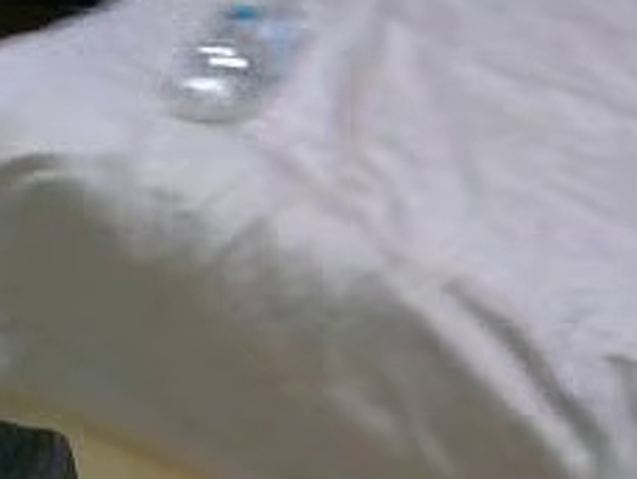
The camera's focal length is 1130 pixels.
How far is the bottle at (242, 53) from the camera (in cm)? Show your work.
Real span ≈ 6.0 cm
Endpoints: (209, 28), (277, 81)
Span in pixels = √((277 − 209)² + (81 − 28)²) = 86 px
Depth = focal length × real span ÷ span in pixels = 1130 × 6.0 ÷ 86 = 78.8 cm
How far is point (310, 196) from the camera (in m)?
0.70
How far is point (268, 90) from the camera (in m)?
0.80
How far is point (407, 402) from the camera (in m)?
0.65
